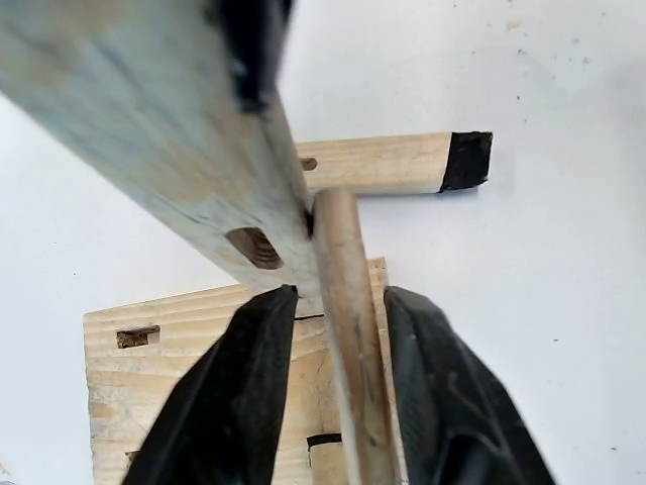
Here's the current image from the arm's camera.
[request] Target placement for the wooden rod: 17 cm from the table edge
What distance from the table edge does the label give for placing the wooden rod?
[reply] The label gives 17 cm from the table edge.
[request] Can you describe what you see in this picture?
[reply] A black two-fingered gripper is positioned around a round wooden rod, with other wooden pieces, some with slots cut in them, on a white surface.
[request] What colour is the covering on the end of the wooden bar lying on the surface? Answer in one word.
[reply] Black
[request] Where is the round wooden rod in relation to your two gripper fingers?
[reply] The round wooden rod is between your two gripper fingers.
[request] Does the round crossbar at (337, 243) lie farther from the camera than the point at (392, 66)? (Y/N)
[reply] N
